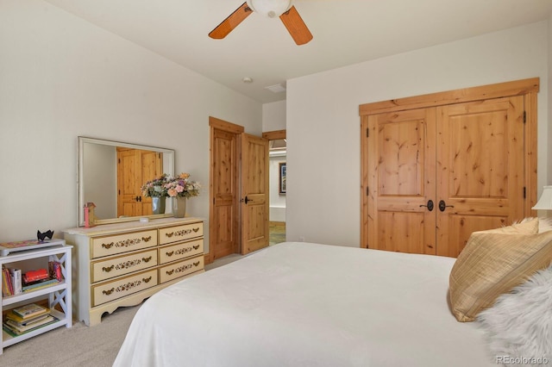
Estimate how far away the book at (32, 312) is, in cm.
216.2
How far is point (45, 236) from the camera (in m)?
2.244
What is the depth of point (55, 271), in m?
2.275
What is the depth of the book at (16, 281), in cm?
201.8
